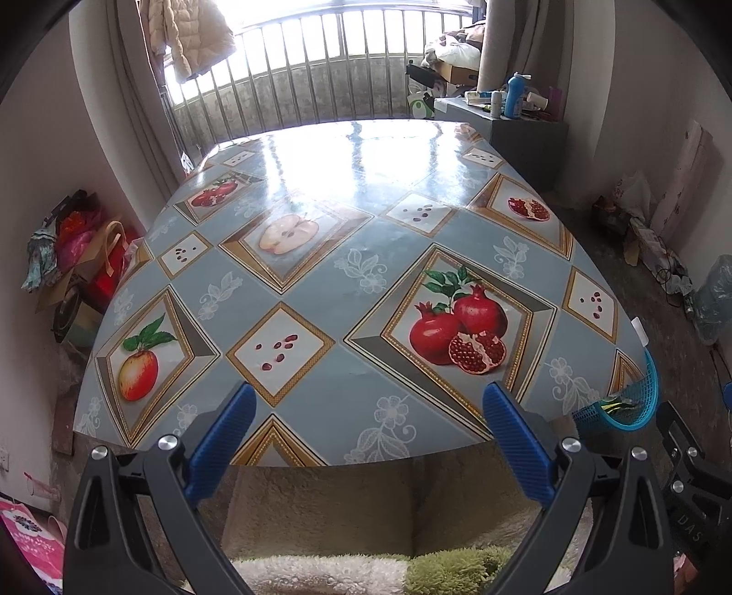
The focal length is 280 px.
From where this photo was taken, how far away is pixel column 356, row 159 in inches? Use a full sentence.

Pixel column 356, row 159 lies at roughly 15.5 inches from the camera.

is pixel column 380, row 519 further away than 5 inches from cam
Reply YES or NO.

YES

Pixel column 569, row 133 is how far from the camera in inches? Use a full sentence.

The camera is separated from pixel column 569, row 133 by 34.4 inches.

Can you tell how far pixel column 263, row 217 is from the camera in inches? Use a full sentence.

The z-distance from the camera to pixel column 263, row 217 is 12.6 inches.

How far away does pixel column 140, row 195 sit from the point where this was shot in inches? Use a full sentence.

Pixel column 140, row 195 lies at roughly 32.9 inches from the camera.

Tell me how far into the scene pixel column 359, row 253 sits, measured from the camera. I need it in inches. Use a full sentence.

The distance between the lens and pixel column 359, row 253 is 10.4 inches.

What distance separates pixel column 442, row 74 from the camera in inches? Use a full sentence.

The camera's distance to pixel column 442, row 74 comes out to 46.1 inches.

